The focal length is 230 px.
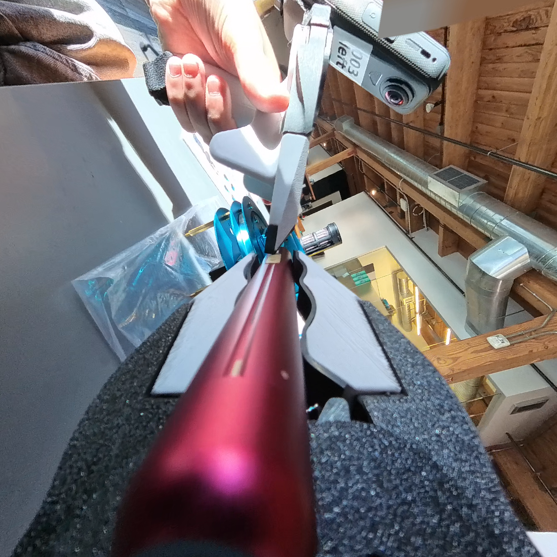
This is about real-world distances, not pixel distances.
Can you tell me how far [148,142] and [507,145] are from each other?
4254 mm

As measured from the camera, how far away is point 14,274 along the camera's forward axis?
0.098 m

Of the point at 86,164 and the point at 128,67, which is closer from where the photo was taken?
the point at 86,164

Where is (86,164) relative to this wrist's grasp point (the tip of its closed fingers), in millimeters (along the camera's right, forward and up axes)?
(-128, 4, 62)

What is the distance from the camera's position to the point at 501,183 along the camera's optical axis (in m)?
3.190

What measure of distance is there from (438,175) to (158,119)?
4.114 m

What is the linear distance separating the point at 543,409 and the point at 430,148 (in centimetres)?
462.1

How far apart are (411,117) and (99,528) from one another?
550.5 centimetres

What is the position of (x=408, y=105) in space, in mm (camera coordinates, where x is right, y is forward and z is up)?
(100, 181, 134)

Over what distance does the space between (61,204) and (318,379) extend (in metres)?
0.161

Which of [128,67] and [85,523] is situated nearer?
[85,523]

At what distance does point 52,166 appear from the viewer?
0.132 m

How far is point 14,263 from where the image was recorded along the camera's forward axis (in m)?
0.100

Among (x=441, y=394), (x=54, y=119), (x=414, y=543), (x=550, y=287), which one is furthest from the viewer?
(x=550, y=287)

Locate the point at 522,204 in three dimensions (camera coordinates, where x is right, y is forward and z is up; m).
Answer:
(2.913, 2.788, 0.877)

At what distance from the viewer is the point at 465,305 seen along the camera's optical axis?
4.056 metres

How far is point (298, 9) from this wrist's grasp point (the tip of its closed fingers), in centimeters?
16.4

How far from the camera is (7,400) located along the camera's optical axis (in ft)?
0.274

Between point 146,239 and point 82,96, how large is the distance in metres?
0.115

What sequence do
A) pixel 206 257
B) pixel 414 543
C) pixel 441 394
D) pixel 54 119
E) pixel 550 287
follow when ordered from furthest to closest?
pixel 550 287, pixel 206 257, pixel 54 119, pixel 441 394, pixel 414 543

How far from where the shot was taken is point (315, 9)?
141 millimetres

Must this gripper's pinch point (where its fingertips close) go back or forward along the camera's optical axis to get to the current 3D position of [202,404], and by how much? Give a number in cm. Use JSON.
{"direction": "back", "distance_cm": 10.4}

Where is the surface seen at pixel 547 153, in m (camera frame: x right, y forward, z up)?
(2.751, 2.392, 1.275)

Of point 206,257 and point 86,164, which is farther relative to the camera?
point 206,257

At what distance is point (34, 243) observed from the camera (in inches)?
4.32

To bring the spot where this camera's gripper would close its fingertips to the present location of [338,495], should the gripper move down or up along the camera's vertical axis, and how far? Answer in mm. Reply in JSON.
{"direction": "down", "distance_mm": 54}

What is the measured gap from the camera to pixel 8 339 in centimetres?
8.9
